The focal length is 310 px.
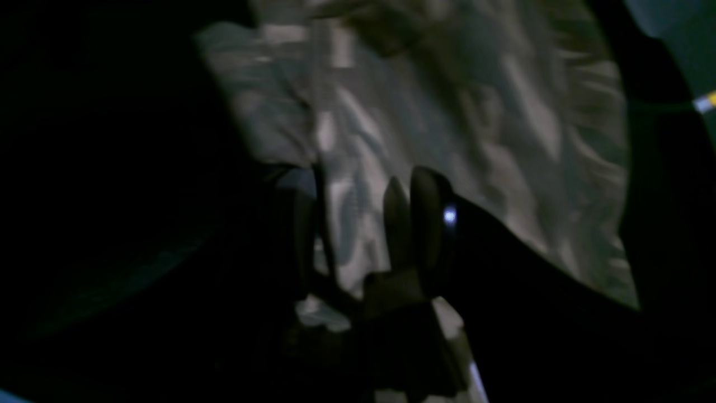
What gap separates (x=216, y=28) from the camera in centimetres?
14.4

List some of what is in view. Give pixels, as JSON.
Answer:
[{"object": "t-shirt", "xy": [448, 112]}]

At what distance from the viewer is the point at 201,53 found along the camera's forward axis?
0.142 metres
